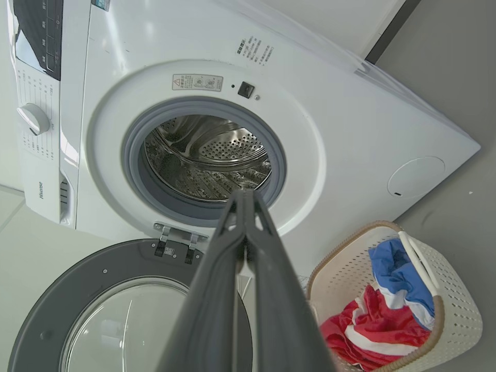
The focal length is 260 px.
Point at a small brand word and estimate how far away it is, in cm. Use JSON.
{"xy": [41, 190], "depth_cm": 57.4}
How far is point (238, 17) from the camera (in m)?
0.338
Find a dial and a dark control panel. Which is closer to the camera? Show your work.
Dial: pixel (33, 119), depth ≈ 44.0 cm
Dark control panel: pixel (36, 30), depth ≈ 36.0 cm
Compare the depths: 36.0 < 44.0
Closer to the camera: dark control panel
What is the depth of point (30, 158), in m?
0.519
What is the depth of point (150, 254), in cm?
60.1
